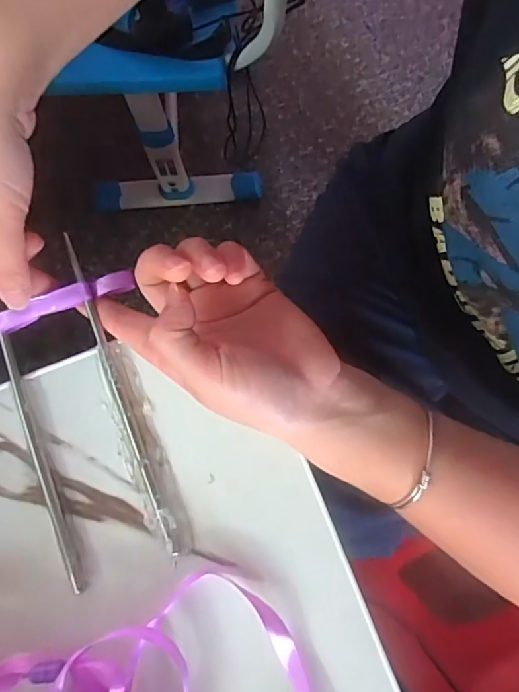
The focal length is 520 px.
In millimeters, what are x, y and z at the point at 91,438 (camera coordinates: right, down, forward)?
(-89, 48, 287)

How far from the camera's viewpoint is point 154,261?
0.791 feet

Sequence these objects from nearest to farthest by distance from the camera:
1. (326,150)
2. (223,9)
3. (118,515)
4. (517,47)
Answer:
(517,47)
(118,515)
(223,9)
(326,150)

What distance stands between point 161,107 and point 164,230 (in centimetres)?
28.5

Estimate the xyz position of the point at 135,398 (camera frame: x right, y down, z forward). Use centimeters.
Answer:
(-6.6, 2.7, 28.7)

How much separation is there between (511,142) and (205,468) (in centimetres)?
21.1

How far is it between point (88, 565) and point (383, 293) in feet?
0.882

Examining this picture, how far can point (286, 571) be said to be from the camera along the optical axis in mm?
279

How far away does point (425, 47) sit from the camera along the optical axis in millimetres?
1098

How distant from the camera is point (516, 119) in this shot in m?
0.189

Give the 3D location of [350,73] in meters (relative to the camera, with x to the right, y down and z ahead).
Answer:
(0.201, -0.598, 1.091)

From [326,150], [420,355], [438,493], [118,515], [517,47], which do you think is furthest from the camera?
[326,150]

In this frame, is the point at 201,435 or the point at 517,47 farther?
the point at 201,435

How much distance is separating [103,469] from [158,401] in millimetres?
44

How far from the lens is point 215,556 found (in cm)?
27.8

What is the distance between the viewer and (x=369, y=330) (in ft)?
1.309

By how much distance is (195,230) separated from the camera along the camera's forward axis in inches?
40.75

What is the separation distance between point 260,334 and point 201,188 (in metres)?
0.814

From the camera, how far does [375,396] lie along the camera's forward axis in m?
0.266

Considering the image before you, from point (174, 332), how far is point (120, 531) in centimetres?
11.6

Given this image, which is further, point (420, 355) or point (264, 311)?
point (420, 355)

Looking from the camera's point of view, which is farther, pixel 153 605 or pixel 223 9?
pixel 223 9

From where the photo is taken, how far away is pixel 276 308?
27.3cm
